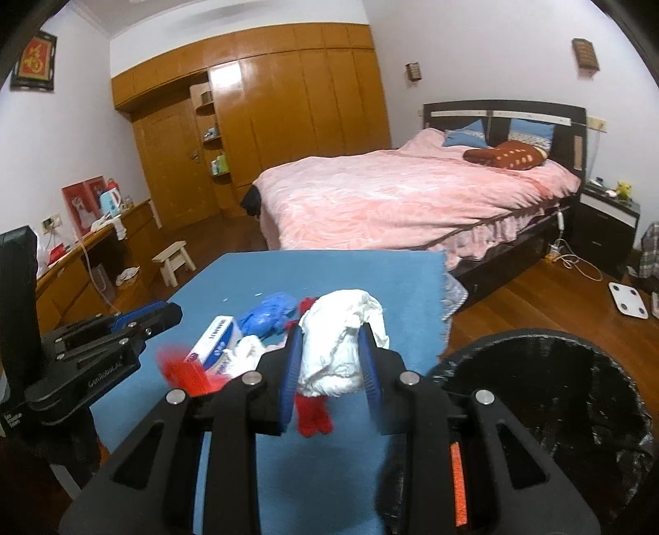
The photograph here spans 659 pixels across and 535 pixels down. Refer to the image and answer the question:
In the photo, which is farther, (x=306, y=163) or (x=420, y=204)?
(x=306, y=163)

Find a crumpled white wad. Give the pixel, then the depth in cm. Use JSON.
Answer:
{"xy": [341, 341], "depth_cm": 11.4}

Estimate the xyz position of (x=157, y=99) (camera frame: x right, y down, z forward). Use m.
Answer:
(-2.445, -2.401, 2.296)

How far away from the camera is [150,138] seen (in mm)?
2565

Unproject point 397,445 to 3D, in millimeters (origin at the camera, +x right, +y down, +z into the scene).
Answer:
(61, 160, 184)

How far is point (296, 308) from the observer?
41.7cm

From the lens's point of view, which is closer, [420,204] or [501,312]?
[420,204]

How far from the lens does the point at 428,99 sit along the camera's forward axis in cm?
227.7

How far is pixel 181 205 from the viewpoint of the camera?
10.386ft

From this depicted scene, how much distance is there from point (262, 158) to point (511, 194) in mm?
2788

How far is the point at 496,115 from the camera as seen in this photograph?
5.054 ft

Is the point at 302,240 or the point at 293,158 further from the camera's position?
the point at 293,158

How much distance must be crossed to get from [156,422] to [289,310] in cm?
34.1

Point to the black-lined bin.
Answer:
(547,403)

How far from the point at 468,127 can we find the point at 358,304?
2501 millimetres

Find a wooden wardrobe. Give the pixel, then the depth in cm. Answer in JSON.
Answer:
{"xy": [263, 123], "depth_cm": 264.9}

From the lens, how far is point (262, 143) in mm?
2758

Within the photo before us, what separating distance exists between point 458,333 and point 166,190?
3847 millimetres

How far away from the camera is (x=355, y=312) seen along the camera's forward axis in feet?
0.39

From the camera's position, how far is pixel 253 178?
2.92 metres
